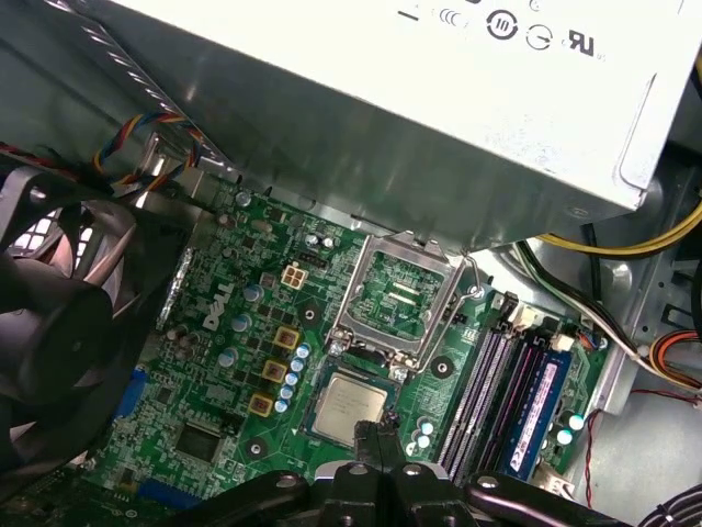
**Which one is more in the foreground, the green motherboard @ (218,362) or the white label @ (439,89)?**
the white label

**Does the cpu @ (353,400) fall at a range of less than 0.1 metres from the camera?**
no

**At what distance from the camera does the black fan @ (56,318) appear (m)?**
about 0.12 metres

